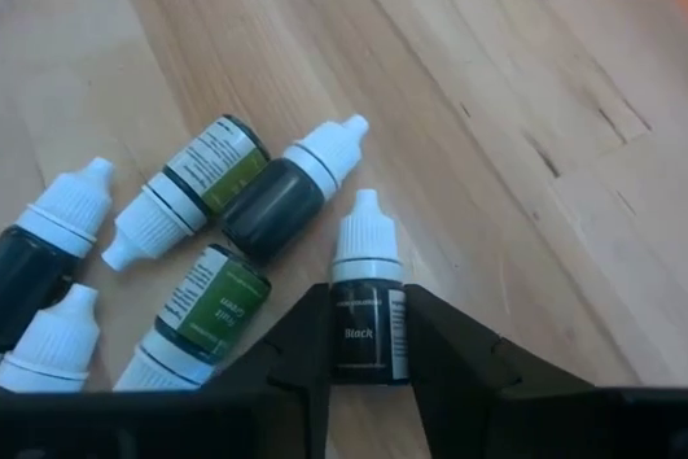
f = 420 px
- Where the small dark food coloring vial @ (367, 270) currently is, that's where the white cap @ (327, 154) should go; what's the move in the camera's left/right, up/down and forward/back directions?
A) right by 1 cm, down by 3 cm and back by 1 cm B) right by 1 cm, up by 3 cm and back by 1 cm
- A) right by 1 cm, down by 3 cm and back by 1 cm
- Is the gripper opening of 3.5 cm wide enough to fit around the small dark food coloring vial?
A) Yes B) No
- A) Yes
